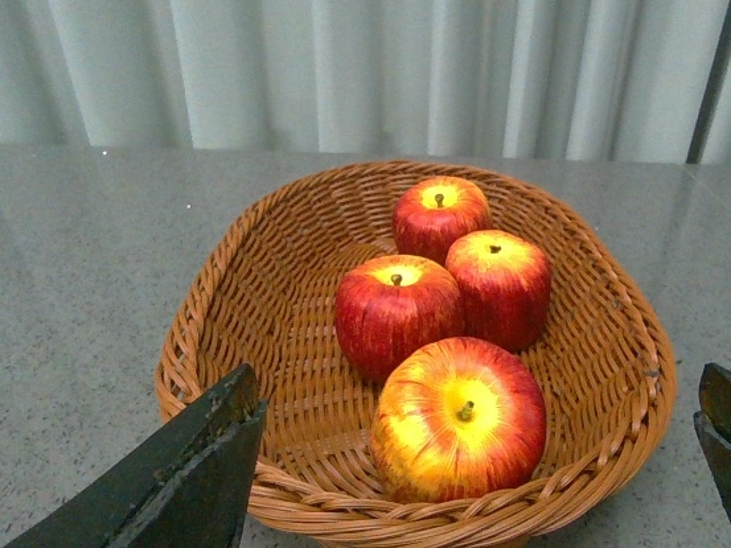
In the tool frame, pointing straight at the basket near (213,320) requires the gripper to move down.
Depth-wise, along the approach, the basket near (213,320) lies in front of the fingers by 5.6 inches.
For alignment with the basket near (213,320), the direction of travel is left.
